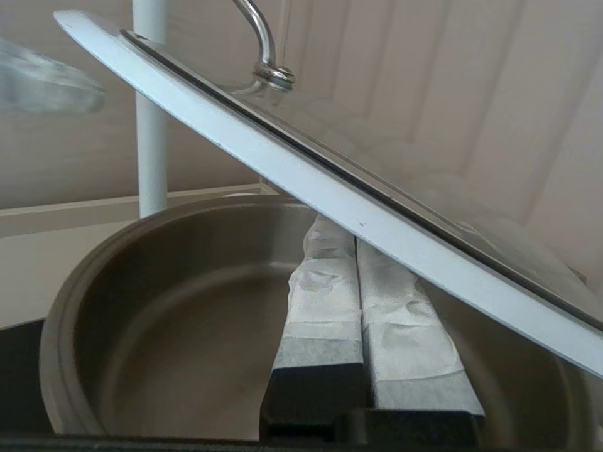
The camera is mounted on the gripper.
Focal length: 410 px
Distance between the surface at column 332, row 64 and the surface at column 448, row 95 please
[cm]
The distance is about 21 cm.
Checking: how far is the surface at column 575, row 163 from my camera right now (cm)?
Close to 33 cm.
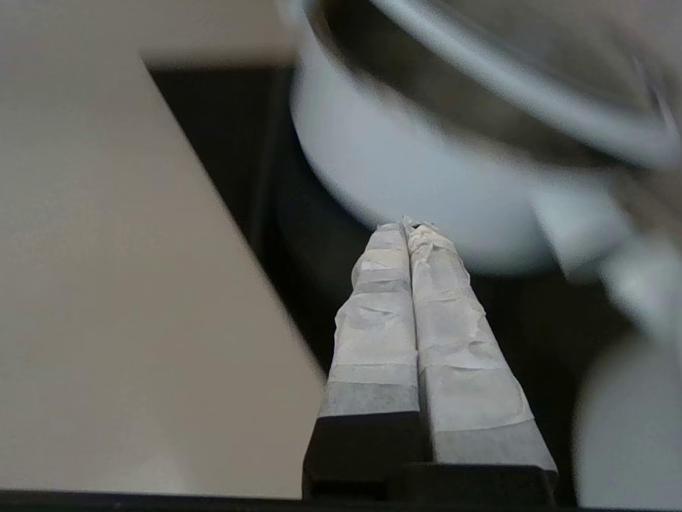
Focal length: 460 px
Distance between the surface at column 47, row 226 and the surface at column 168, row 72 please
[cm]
The distance is about 22 cm.
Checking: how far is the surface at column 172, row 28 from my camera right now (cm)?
Close to 51 cm.
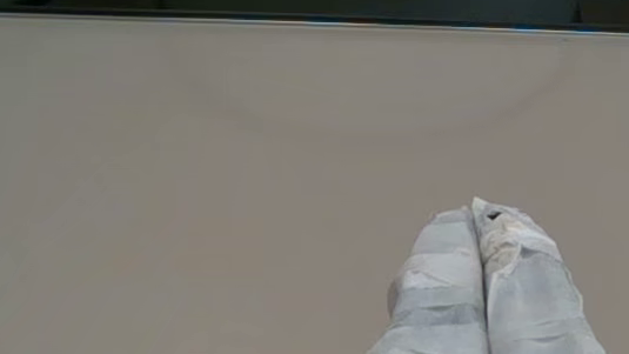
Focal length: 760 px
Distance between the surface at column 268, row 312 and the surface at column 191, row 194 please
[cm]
The distance is about 7 cm.
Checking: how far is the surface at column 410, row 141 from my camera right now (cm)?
Close to 33 cm.
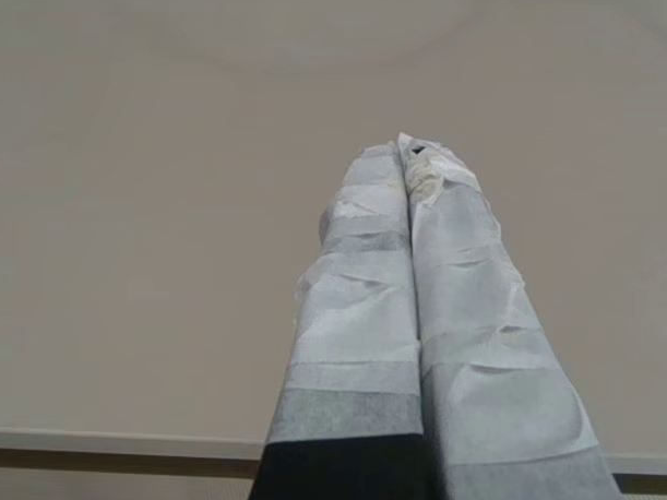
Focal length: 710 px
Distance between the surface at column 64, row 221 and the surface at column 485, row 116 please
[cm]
The distance is about 18 cm.
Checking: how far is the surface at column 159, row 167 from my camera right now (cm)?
Close to 29 cm.
